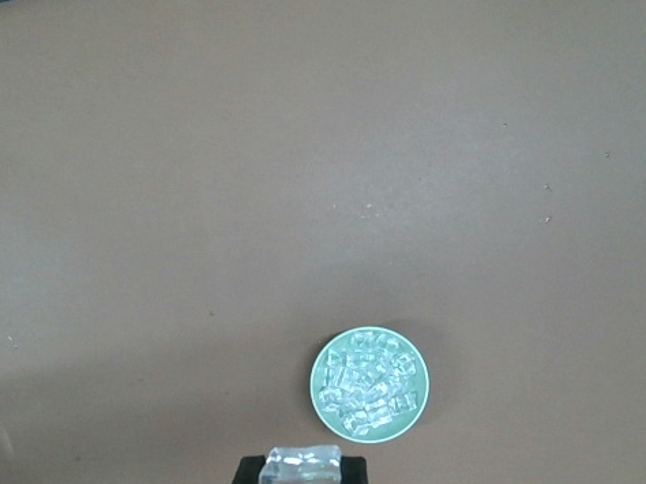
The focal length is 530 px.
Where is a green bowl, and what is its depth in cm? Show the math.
Pixel: (417, 383)
Edge pixels: (310, 384), (428, 384)
Size in pixels = 428 − 310 = 118 px
Actual size ≈ 13.5 cm
Distance = focal length × actual size ÷ size in pixels = 530 × 13.5 ÷ 118 = 60.6 cm
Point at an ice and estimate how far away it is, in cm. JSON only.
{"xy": [299, 481], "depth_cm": 14.8}
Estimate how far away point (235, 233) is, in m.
0.631
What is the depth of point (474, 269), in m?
0.634
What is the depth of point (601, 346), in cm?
64.1
